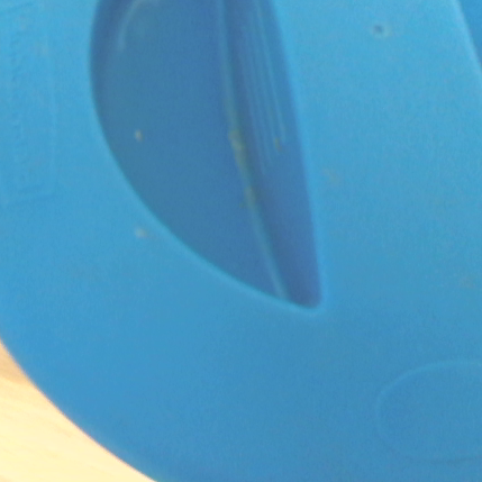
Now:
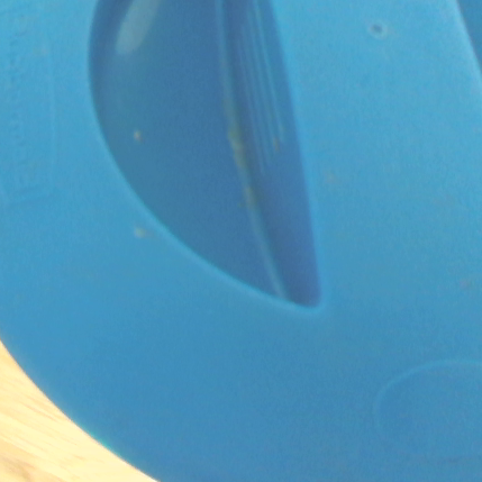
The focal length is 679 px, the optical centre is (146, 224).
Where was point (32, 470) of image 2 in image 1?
out of view
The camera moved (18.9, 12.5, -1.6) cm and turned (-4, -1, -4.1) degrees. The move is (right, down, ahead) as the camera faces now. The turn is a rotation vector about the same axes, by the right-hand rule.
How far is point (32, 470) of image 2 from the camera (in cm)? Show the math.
In image 1: out of view, so can't triangulate
Depth by eye ≈ 38.0 cm
